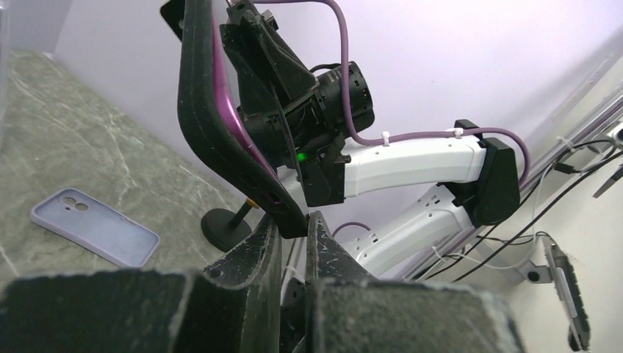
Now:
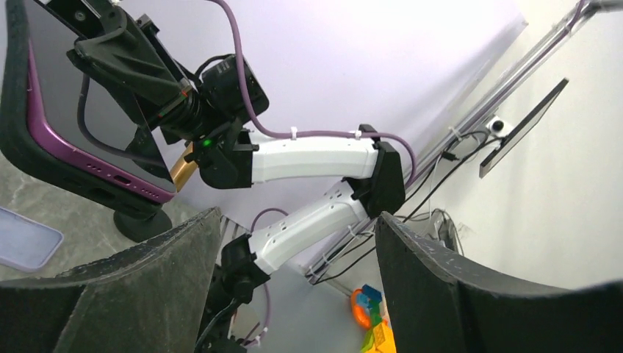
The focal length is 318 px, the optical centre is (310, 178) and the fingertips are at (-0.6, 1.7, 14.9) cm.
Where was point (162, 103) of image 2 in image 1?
[294, 96]
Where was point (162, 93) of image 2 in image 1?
[300, 83]
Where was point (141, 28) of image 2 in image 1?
[266, 22]
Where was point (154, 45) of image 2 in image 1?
[279, 40]
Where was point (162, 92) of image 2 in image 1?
[300, 82]
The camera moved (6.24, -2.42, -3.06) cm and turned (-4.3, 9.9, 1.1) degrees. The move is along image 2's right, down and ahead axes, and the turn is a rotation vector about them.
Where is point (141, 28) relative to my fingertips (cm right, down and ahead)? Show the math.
In image 1: (266, 22)
Lens distortion: small
With the camera's turn undone = (266, 22) rotated by (4.3, -9.9, -1.1) degrees = (201, -15)
Parallax in x = 201 - 141 = 60 px
Pixels from centre = 201 - 310 = -109 px
Depth = (focal length × move right - pixels from centre × move ahead) / parallax = (318 × 6.24 - (-109) × (-3.06)) / 60 = (1984.32 - 333.54) / 60 = 1650.78 / 60 = 27.5 cm
Right of the camera ≈ -14.8 cm
Down from the camera ≈ -13.1 cm
Offset = (right, down, depth) - fingertips = (-14.8, -13.1, 27.5) - (-0.6, 1.7, 14.9) = (-14.2, -14.8, 12.6) cm
Is that point where the fingertips would close? no
